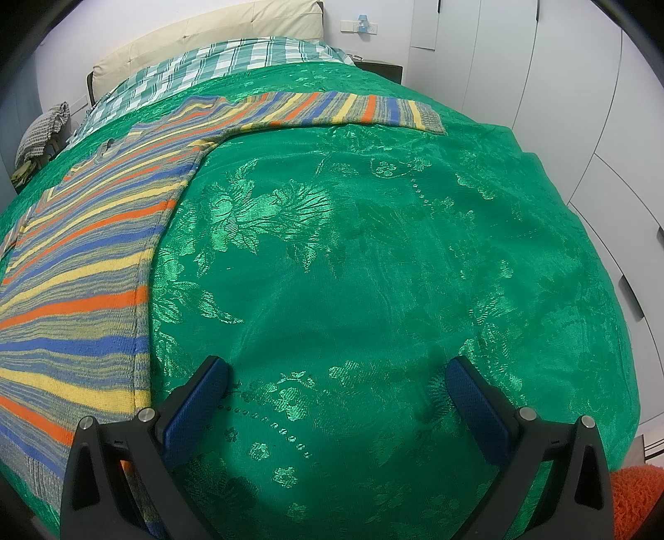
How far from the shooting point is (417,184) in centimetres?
16.5

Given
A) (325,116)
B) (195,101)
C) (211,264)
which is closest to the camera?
(211,264)

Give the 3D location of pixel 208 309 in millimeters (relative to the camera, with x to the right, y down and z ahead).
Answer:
(-62, 12, 112)

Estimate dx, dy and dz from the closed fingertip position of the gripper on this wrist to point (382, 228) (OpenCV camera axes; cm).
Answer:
(2.6, -6.9, 1.3)

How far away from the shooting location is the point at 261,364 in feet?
0.328

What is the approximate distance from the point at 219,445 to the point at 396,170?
19.8 cm

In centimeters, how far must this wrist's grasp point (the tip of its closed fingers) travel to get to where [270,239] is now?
7.3

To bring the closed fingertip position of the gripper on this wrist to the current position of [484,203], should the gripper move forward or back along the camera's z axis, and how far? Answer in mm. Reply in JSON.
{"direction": "forward", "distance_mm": 26}

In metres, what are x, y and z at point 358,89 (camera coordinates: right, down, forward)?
(0.038, -0.324, 0.331)

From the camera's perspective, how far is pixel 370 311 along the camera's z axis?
4.48 inches

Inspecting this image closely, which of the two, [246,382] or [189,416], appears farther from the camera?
[246,382]

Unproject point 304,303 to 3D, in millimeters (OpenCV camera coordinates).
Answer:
(-14, 8, 114)

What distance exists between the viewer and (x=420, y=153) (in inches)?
7.43

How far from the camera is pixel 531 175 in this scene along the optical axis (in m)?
0.186

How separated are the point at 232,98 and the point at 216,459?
50.5 cm

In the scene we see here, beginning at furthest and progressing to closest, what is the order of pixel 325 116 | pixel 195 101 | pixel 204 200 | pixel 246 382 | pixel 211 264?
pixel 195 101
pixel 325 116
pixel 204 200
pixel 211 264
pixel 246 382

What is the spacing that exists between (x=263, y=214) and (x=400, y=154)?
0.407ft

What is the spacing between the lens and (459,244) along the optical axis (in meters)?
0.139

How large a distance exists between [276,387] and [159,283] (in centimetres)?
8.8

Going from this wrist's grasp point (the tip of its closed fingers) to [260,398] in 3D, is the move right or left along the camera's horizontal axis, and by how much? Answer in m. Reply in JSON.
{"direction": "left", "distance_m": 0.031}

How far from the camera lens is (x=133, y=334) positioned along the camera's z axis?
0.096 meters

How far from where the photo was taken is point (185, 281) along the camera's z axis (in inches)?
4.71

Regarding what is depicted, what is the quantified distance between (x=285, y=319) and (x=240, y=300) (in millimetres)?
25

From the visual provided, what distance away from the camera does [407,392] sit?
94mm

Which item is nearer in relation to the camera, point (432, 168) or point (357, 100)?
point (432, 168)

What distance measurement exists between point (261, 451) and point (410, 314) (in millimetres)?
88

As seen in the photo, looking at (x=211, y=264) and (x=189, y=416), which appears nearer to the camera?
(x=189, y=416)
